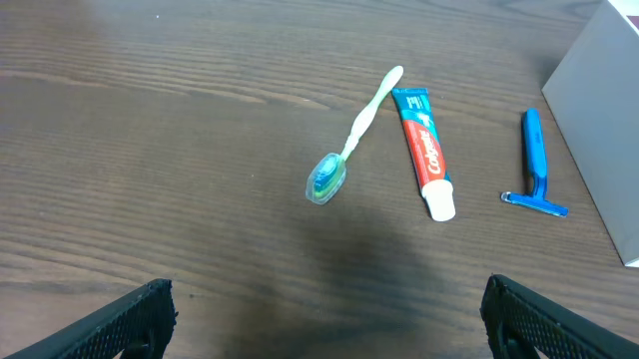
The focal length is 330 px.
Q: in the gripper's own frame, how should the end effector translate to align with the tube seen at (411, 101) in meters?
Answer:
right 0.082, then up 0.007
Which way is the toothbrush seen at (326, 178) from the fingertips, left or right, and how far in meters?
Answer:
right 0.004
Compute the lateral displacement of the blue Gillette razor from the center of the fingertips. Give it in meters.
Answer:
right 0.155
Would the tube remain out ahead of the end effector after it moves 0.5m forward? (yes/no)
Answer:
No
